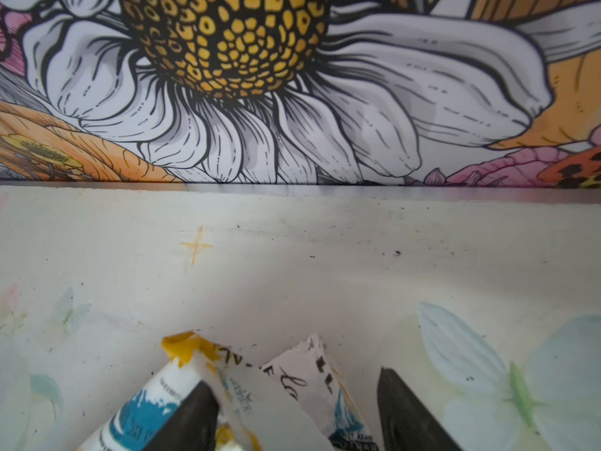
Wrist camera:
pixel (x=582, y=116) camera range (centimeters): 13
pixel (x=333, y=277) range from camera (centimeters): 19
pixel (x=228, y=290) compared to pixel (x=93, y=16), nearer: pixel (x=93, y=16)
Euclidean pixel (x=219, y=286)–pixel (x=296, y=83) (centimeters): 16
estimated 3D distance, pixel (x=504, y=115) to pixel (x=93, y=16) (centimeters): 21
